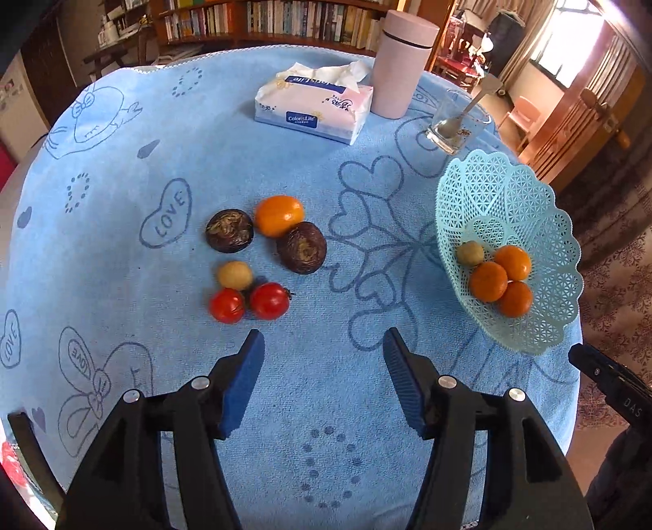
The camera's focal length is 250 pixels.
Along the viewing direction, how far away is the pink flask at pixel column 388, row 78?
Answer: 0.242 meters.
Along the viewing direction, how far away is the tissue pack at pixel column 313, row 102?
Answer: 0.229 meters.
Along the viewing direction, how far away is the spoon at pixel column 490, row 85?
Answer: 0.223 meters.
